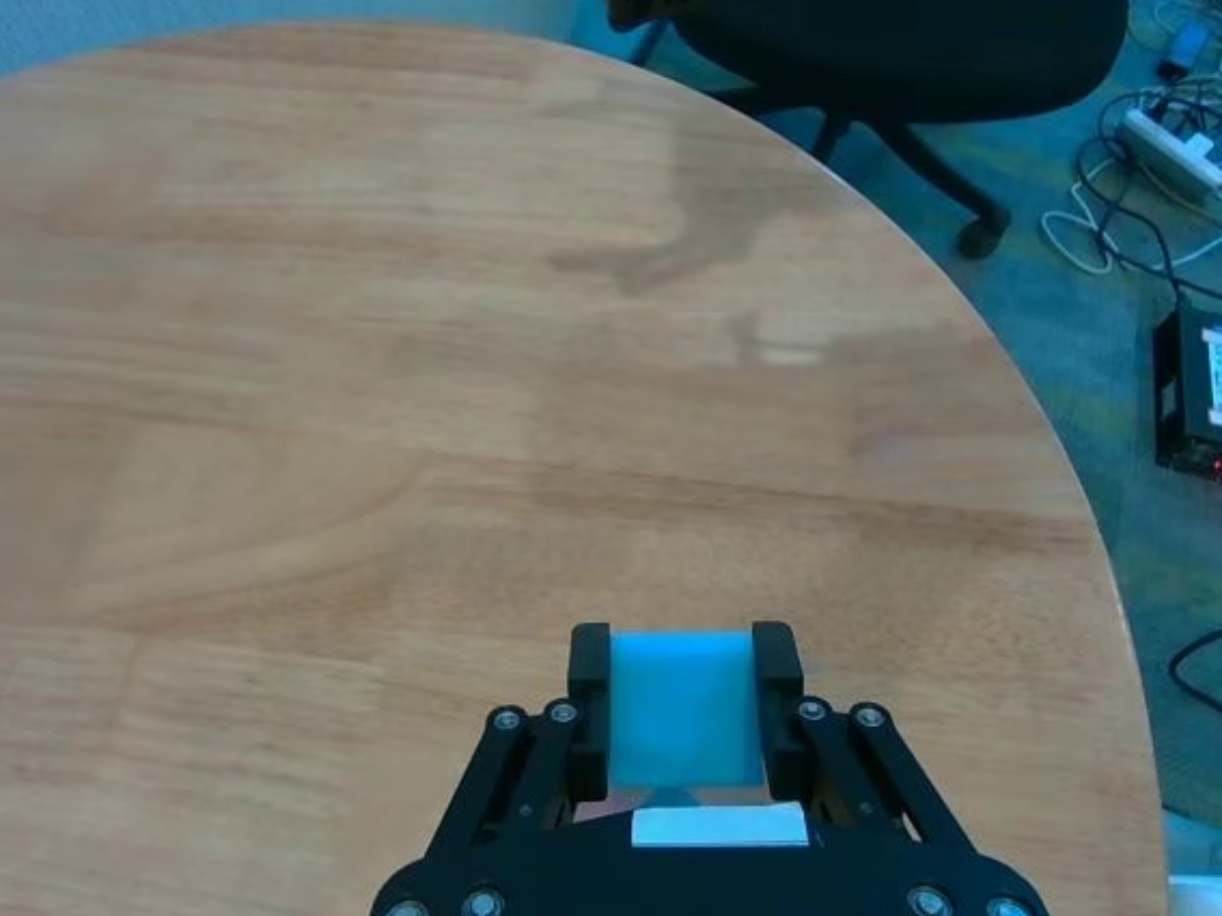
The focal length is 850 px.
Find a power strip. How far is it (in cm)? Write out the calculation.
Position in the image: (1179, 162)
Endpoints: (1125, 114), (1221, 186)
Size in the image = √((1221 - 1125)² + (186 - 114)²) = 120 px
Real size ≈ 18.8 cm
Depth = focal length × real size / size in the image = 850 × 18.8 / 120 = 133.2 cm
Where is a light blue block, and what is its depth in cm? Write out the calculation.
Position in the image: (686, 727)
Endpoints: (683, 632), (686, 785)
Size in the image = √((686 - 683)² + (785 - 632)²) = 153 px
Real size ≈ 2.9 cm
Depth = focal length × real size / size in the image = 850 × 2.9 / 153 = 16.1 cm
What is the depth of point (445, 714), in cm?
25.7
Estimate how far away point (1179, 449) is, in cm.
109.2
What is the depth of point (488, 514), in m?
0.289
